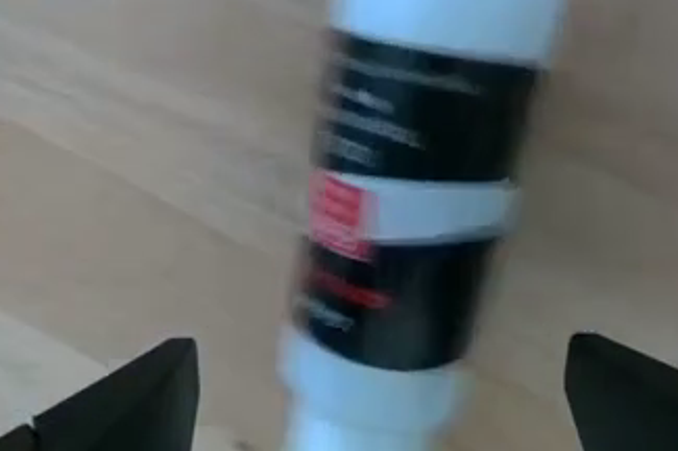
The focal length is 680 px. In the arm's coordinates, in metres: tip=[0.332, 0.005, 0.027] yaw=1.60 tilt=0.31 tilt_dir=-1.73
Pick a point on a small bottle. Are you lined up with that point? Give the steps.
Small bottle: at (412, 234)
Spot straight below the gripper: (376, 358)
Error right in the picture ~ 0.006 m
Error up in the picture ~ 0.022 m
Picture right, in the arm's axes = (cos(yaw), sin(yaw)) = (cos(1.60), sin(1.60)) = (-0.029, 1.000)
Picture up, in the arm's axes = (-sin(yaw), cos(yaw)) = (-1.000, -0.029)
Move = error right * picture right + error up * picture up = 0.006 * (-0.029, 1.000) + 0.022 * (-1.000, -0.029) = (-0.022, 0.005) m
Goal = tip + move = (0.332, 0.005) + (-0.022, 0.005) = (0.310, 0.010) m
Distance to move = sqrt((-0.022)**2 + 0.005**2) = 0.023 m
Lined up (within 0.02 m)? 0.023 >= 0.02, so no
